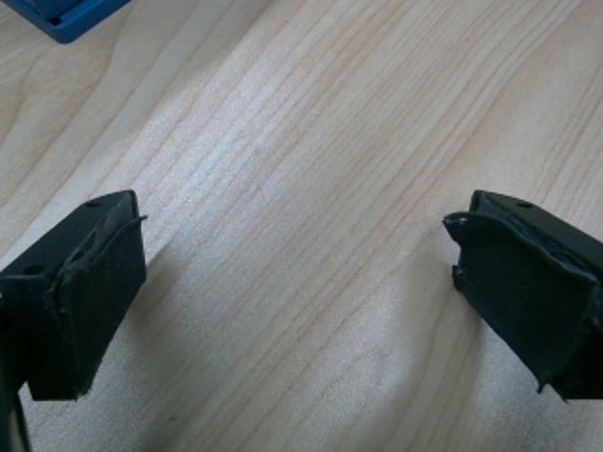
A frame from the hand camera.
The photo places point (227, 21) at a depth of 13.6 cm.
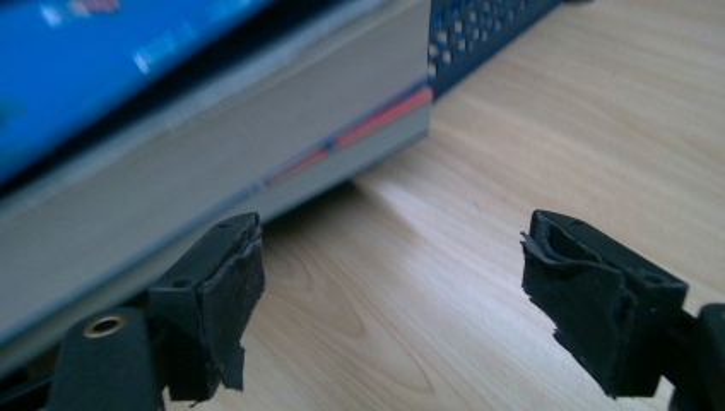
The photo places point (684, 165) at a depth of 23.3 cm.
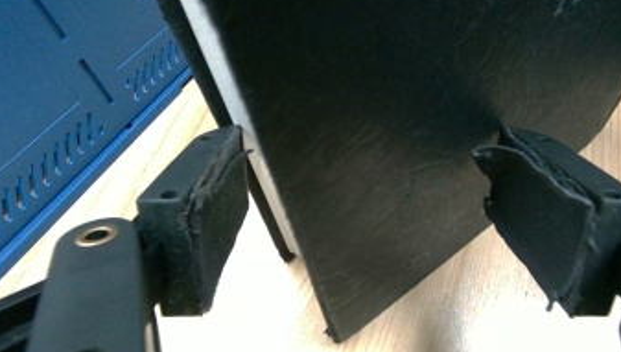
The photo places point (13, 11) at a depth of 15.1 cm.
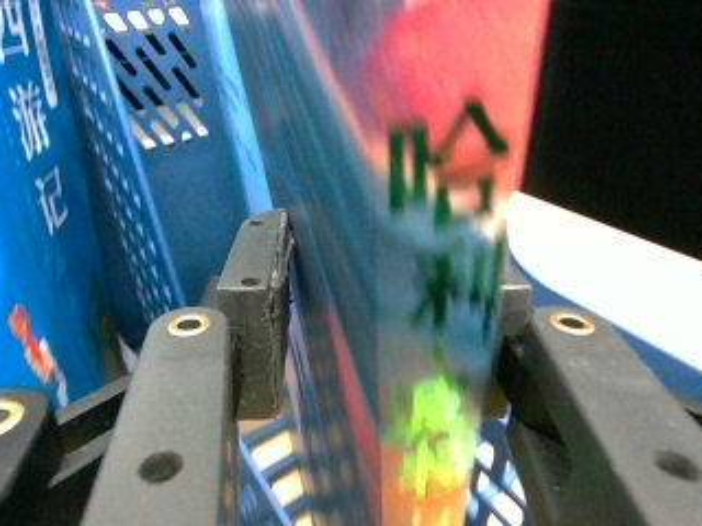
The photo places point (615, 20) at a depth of 98.5 cm.
